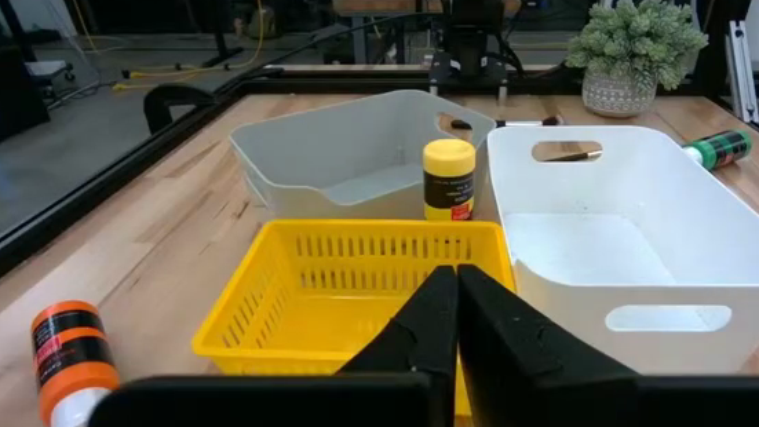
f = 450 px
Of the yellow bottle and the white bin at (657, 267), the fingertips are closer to the yellow bottle.
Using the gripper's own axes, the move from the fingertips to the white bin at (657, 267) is 16.6 cm right, 9.8 cm down and 19.9 cm forward.
